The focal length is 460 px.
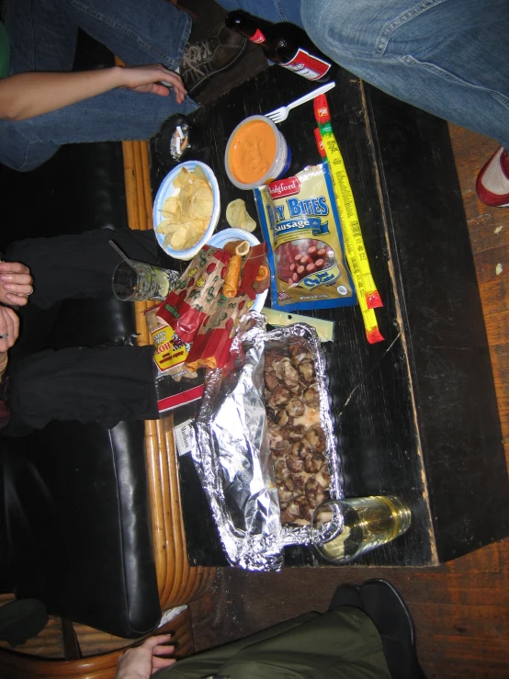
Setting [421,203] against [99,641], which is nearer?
[421,203]

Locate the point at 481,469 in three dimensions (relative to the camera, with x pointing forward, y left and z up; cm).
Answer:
(123, -60, -34)

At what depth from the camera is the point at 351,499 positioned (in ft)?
3.56

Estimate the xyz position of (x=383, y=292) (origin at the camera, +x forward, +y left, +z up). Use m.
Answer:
(1.10, -0.31, 0.11)

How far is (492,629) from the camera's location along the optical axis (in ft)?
4.98

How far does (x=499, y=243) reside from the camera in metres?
1.43

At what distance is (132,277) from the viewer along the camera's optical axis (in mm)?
1405

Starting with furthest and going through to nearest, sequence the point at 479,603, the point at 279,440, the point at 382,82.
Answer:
the point at 479,603 → the point at 279,440 → the point at 382,82

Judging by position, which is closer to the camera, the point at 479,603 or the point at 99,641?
the point at 479,603

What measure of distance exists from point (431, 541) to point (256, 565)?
45 cm

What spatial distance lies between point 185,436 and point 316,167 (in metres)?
0.89

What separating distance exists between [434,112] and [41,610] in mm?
2111

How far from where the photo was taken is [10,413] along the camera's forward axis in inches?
63.5

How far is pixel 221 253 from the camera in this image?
4.16ft

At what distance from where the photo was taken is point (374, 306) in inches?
43.3

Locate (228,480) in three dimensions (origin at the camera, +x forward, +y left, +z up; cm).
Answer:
(129, 7, -40)

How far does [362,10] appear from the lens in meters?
0.87

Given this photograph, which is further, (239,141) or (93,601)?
(93,601)

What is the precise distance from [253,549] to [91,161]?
1522 millimetres

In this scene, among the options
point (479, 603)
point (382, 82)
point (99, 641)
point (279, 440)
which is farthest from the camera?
point (99, 641)

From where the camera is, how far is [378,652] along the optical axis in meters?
1.44

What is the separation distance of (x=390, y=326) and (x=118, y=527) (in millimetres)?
1150

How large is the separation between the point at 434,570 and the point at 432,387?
835 mm
